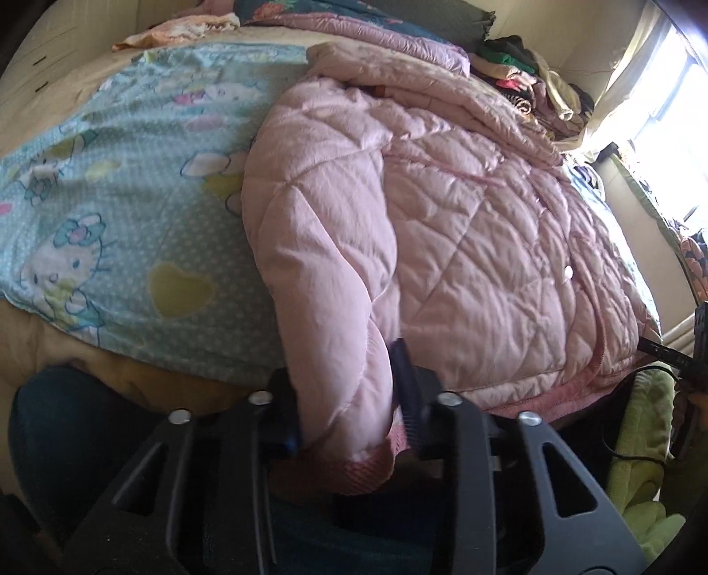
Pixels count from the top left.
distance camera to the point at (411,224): 155 mm
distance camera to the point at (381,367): 85 mm
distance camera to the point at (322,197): 123 mm
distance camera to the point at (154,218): 130 mm
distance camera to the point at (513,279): 157 mm
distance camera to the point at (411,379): 80 mm
